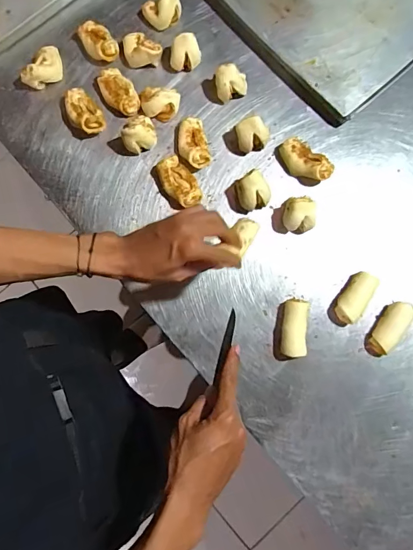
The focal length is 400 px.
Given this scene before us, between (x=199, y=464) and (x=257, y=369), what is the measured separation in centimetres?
22.0

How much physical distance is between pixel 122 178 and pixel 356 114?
41.2 cm

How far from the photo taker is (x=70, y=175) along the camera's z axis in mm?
635

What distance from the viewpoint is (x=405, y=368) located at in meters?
0.638

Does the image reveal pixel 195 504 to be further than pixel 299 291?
No

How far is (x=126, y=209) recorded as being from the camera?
2.081 feet

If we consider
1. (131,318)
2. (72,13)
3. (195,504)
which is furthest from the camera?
(131,318)

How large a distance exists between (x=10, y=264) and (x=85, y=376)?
6.65 inches

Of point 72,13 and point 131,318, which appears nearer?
point 72,13

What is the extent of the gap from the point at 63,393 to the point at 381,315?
47.8 centimetres

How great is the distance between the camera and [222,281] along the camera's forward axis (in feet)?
2.052

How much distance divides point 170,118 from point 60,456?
52.1 cm

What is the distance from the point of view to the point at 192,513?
0.414 meters

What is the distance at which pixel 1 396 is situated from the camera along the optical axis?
33.0 cm

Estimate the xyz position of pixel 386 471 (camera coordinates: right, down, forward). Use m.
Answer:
(0.260, 0.282, 0.614)

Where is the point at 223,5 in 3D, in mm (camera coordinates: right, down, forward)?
(31, -494, 690)

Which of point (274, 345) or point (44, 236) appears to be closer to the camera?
point (44, 236)

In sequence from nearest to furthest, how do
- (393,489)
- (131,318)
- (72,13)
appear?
(393,489) → (72,13) → (131,318)

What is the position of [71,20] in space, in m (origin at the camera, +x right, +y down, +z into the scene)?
(-0.246, -0.463, 0.674)

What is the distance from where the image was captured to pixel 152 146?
0.644 metres

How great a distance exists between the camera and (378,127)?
671 millimetres

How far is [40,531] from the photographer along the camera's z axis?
308 millimetres

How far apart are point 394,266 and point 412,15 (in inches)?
18.10
